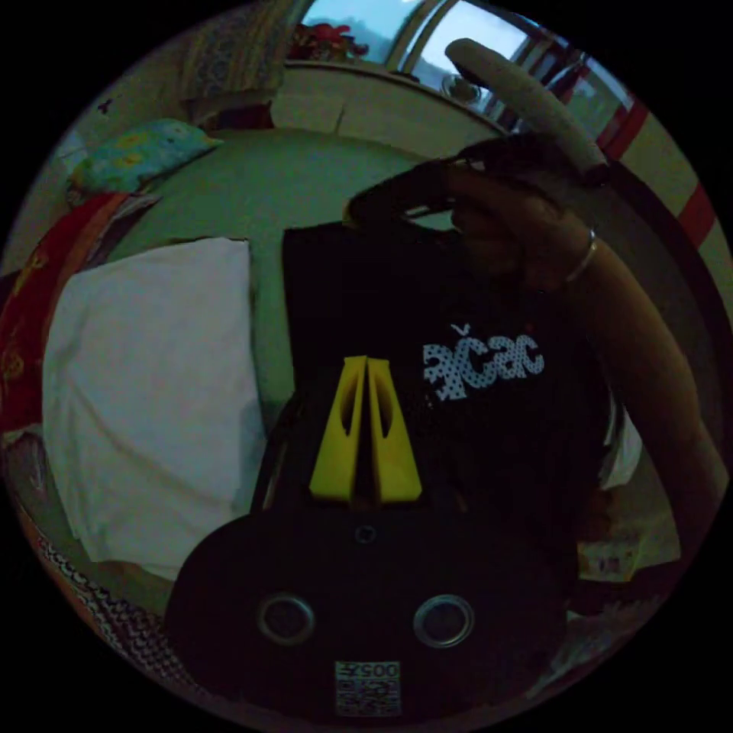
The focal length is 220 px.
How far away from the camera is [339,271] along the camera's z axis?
0.452 meters

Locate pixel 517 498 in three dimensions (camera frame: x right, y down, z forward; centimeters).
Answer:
(37.7, 31.9, 41.6)

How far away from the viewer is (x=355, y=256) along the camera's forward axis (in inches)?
18.92

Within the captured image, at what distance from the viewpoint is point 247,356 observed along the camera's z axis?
0.312 meters

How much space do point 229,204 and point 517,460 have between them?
1.196 meters

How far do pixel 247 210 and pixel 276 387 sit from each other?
2.042 feet

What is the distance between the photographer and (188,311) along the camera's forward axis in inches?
10.22

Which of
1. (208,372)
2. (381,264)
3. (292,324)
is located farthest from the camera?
(381,264)

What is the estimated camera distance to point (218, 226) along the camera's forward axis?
1.548 ft

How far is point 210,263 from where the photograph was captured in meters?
0.294

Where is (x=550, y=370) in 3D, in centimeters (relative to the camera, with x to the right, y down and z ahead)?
(62.1, -1.0, 58.1)

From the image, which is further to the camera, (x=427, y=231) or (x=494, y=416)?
(x=427, y=231)

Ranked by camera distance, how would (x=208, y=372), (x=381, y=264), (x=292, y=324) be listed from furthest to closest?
(x=381, y=264) → (x=292, y=324) → (x=208, y=372)

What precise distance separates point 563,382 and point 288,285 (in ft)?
2.993

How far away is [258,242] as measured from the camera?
1.490 ft

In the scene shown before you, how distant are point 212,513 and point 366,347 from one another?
379 millimetres

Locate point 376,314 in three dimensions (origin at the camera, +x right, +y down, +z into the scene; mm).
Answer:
(13, -127, 449)

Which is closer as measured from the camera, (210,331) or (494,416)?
(210,331)

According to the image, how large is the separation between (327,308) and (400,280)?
0.687 ft

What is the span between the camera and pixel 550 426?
512mm

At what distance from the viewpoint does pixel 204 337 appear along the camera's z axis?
0.266 meters

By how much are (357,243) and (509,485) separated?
28.60 inches

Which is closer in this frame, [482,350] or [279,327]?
[279,327]
